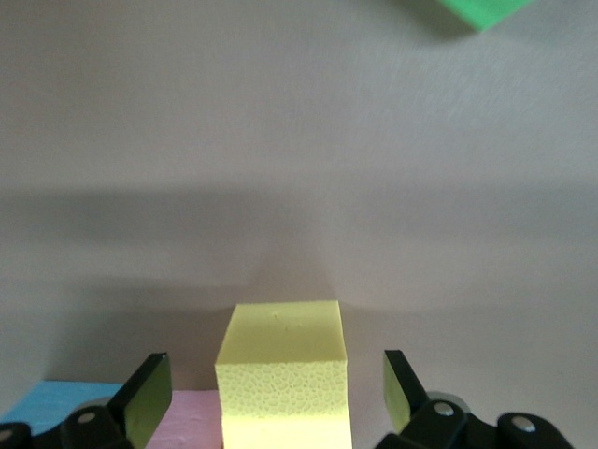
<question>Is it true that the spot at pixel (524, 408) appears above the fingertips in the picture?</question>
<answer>no</answer>
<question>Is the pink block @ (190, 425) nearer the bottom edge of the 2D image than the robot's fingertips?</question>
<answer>yes</answer>
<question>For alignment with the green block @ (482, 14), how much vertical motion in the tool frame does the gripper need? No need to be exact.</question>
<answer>up: 158 mm</answer>
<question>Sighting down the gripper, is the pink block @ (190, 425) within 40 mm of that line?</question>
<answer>no</answer>
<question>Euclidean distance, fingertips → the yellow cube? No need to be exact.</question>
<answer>around 13 mm</answer>
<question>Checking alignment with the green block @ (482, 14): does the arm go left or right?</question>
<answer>right</answer>
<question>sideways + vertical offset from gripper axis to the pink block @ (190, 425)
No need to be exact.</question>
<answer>left: 55 mm / down: 64 mm</answer>
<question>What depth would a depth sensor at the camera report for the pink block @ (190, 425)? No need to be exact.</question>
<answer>around 214 mm</answer>
